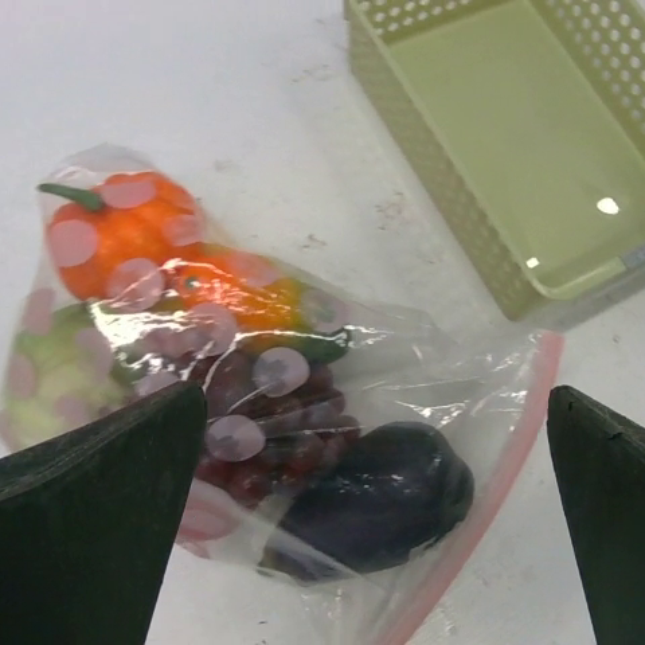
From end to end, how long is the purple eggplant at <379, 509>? Roughly 12 cm at its longest.
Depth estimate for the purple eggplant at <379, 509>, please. Its depth is about 31 cm.
